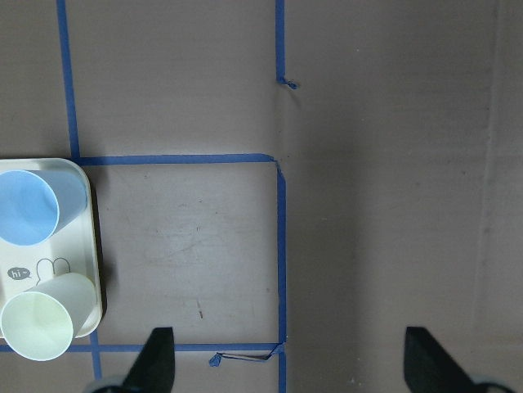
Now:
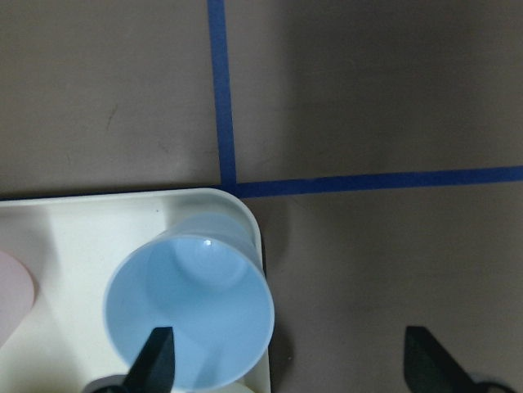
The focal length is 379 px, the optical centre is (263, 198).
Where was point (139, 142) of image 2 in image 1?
[27, 132]
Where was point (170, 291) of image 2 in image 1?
[36, 213]
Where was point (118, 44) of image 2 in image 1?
[17, 81]
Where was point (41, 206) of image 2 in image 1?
out of view
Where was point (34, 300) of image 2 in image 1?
out of view
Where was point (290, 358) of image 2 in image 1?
[114, 262]
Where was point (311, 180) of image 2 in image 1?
[121, 157]
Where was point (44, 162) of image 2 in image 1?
out of view
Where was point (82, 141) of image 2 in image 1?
out of view
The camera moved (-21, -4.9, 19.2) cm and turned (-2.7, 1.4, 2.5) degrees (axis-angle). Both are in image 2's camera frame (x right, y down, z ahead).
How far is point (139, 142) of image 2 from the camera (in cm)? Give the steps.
Same point in image 1: (27, 132)
Lens distortion: small
Without the rotation = (27, 132) rotated by (2.7, -1.4, -2.5) degrees = (9, 123)
Disparity in x = 9 - 139 = -130 px
Pixels from centre = 9 - 263 = -254 px
Depth = (focal length · move right - pixels from centre · move ahead) / disparity = (379 · (-21) - (-254) · 19.2) / (-130) = (-7959 - (-4876.8)) / (-130) = -3082.2 / (-130) = 23.7 cm
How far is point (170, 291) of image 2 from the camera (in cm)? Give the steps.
Same point in image 1: (36, 213)
Lens distortion: small
Without the rotation = (36, 213) rotated by (2.7, -1.4, -2.5) degrees = (24, 205)
Disparity in x = 24 - 170 = -146 px
Pixels from centre = 24 - 263 = -239 px
Depth = (focal length · move right - pixels from centre · move ahead) / disparity = (379 · (-21) - (-239) · 19.2) / (-146) = (-7959 - (-4588.8)) / (-146) = -3370.2 / (-146) = 23.1 cm
